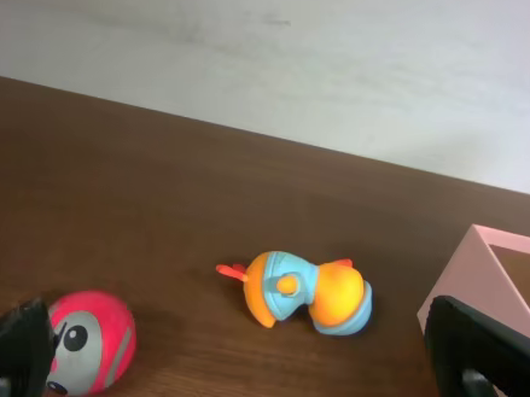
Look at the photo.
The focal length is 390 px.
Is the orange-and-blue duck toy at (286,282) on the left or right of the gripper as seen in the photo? Right
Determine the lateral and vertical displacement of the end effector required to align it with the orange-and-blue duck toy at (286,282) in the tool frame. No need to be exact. 3 centimeters right, 12 centimeters down
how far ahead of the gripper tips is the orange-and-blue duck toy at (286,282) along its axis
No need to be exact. About 15 centimeters
